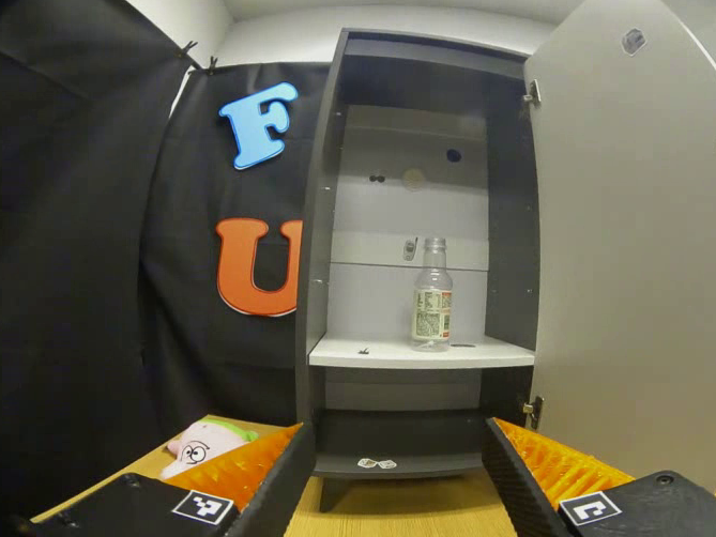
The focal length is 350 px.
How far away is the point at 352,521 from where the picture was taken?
0.397m

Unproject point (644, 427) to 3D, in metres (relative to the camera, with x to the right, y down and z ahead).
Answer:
(0.278, 0.184, 0.217)

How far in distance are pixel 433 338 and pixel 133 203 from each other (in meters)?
0.895

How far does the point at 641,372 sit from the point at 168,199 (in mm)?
1145

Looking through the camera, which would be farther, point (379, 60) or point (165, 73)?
point (165, 73)

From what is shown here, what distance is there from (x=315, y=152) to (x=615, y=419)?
545 millimetres

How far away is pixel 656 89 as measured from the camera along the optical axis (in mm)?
203

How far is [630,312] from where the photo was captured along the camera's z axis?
0.273 meters

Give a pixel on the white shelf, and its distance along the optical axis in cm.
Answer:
(413, 354), 49.4 cm

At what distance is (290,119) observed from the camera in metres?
0.963

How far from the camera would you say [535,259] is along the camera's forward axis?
1.639 ft

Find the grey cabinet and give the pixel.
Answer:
(413, 206)

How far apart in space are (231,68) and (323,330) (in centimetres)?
108.4

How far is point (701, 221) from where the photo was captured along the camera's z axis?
18.0 centimetres

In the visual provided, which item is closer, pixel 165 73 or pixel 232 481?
pixel 232 481

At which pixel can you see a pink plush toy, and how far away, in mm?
(204,444), 491 mm

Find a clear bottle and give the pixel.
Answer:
(430,300)

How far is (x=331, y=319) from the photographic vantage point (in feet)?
2.418

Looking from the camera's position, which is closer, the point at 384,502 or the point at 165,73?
the point at 384,502

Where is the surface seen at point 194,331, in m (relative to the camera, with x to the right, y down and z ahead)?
(-0.471, 0.196, 0.886)

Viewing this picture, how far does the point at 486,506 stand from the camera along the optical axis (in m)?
0.416
